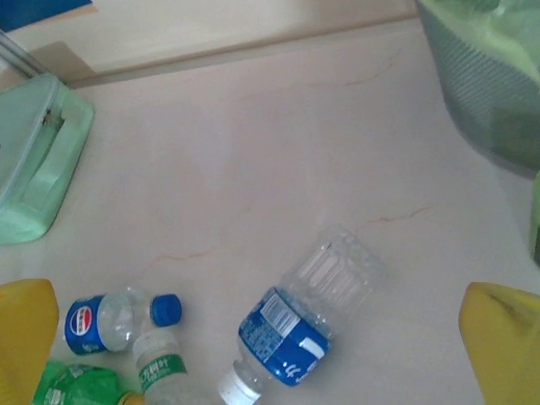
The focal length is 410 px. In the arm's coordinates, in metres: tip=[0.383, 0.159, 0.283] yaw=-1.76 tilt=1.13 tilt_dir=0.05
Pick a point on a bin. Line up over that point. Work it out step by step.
Bin: pixel (505, 61)
Going straight down, the gripper lands at: (427, 395)
Offset right in the picture ~ 0.094 m
Offset up in the picture ~ 0.137 m
Picture right, in the arm's axes = (cos(yaw), sin(yaw)) = (cos(-1.76), sin(-1.76)) = (-0.188, -0.982)
Picture up, in the arm's axes = (-sin(yaw), cos(yaw)) = (0.982, -0.188)
Move = offset right * picture right + offset up * picture up = 0.094 * (-0.188, -0.982) + 0.137 * (0.982, -0.188) = (0.117, -0.118) m
Target = tip + move = (0.383, 0.159) + (0.117, -0.118) = (0.500, 0.041) m
Length of the move = sqrt(0.117**2 + (-0.118)**2) = 0.166 m
Already lined up (within 0.02 m)? 0.166 >= 0.02, so no
